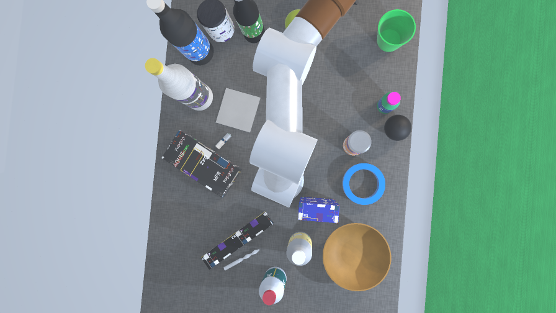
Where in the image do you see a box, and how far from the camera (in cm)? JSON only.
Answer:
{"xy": [237, 240], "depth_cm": 93.7}

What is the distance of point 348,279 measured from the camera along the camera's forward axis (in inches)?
36.30

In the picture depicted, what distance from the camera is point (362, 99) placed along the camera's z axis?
95.7cm

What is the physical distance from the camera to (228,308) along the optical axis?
3.172ft

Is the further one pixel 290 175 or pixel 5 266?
pixel 5 266

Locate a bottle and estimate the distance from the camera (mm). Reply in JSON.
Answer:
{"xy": [180, 84], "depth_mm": 786}

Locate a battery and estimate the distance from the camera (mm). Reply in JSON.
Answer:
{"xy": [223, 140], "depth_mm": 971}

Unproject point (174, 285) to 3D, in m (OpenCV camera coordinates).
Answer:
(-0.285, 0.353, 0.982)

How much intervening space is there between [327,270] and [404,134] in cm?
39.1

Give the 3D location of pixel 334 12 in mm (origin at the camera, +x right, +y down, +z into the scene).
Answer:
(100, -255, 632)

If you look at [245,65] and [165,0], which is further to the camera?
[165,0]

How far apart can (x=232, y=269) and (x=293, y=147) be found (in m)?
0.529

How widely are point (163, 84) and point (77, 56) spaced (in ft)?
4.024

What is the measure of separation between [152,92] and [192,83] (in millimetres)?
955

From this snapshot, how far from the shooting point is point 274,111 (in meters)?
0.606

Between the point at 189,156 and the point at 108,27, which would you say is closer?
the point at 189,156

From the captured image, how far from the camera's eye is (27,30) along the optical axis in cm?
174.5

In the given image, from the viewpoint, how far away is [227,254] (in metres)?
0.937

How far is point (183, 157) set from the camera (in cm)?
95.3

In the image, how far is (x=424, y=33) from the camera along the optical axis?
5.184 feet
